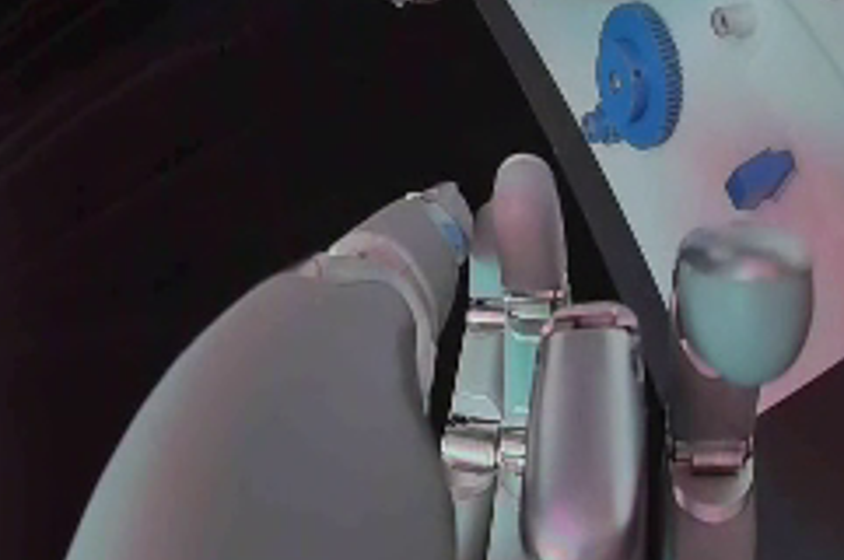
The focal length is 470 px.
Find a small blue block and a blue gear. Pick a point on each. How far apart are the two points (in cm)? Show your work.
Small blue block: at (768, 173), depth ≈ 13.5 cm
Blue gear: at (639, 68), depth ≈ 19.2 cm
Difference in the image plane ≈ 5.8 cm
Depth difference = 19.2 - 13.5 = 5.7 cm
Total distance = √(difference in the image plane² + depth difference²) = √(5.8² + 5.7²) = 8.1 cm
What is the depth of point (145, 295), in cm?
78.8
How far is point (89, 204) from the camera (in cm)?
89.0
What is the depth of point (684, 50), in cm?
17.6
